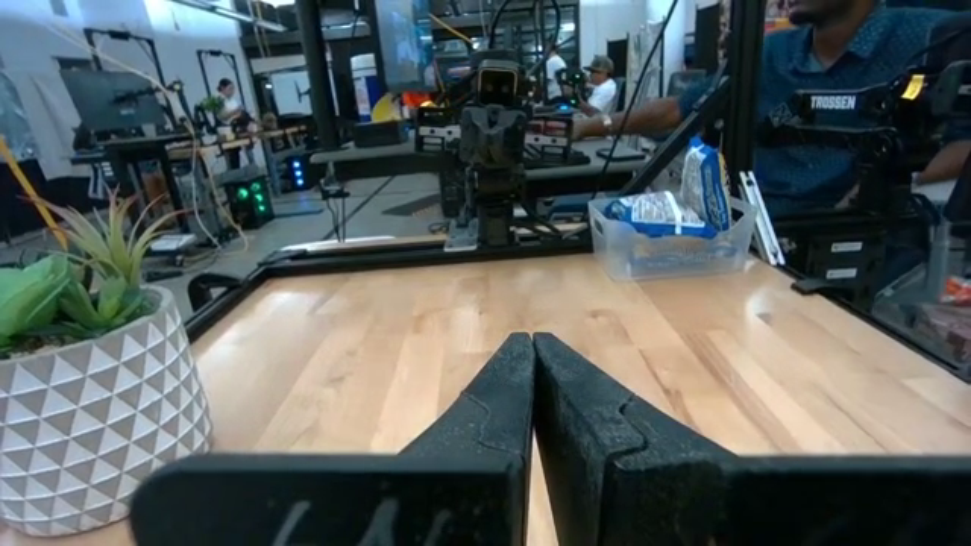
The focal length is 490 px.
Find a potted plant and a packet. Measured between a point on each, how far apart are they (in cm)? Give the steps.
Potted plant: at (102, 396), depth ≈ 29.5 cm
Packet: at (703, 173), depth ≈ 61.6 cm
Difference in the image plane ≈ 54.3 cm
Depth difference = 61.6 - 29.5 = 32.1 cm
Straight-line distance = √(difference in the image plane² + depth difference²) = √(54.3² + 32.1²) = 63.1 cm
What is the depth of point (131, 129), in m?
3.746
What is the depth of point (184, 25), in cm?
473.3
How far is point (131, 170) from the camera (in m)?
3.744
